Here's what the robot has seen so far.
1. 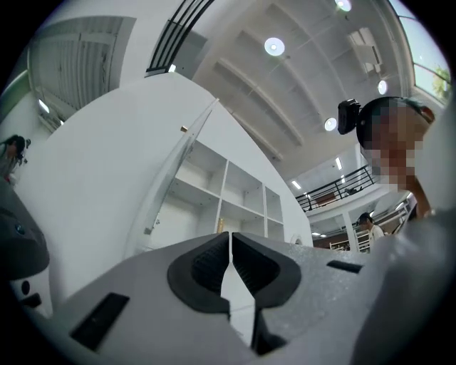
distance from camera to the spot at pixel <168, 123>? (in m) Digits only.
0.85
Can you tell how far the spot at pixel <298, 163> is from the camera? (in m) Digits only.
4.90
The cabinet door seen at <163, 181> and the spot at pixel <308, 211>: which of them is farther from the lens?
spot at pixel <308, 211>
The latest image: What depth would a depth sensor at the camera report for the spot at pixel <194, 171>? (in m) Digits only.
0.83
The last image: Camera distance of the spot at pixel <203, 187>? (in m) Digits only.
0.82
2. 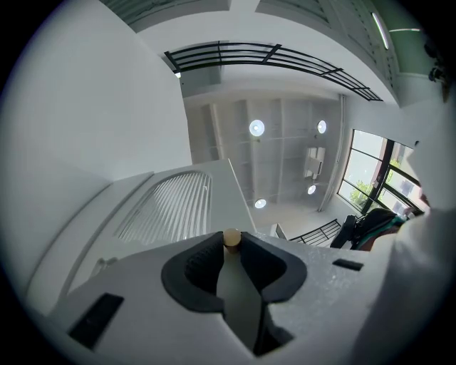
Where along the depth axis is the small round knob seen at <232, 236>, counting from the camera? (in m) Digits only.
0.10
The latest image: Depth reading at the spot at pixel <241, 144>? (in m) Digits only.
3.98
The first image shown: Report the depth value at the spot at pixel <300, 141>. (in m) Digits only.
4.32
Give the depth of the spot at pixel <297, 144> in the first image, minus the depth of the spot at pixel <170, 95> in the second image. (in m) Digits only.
3.56
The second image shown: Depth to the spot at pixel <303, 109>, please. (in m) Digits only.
3.12
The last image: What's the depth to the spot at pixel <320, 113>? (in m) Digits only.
3.11
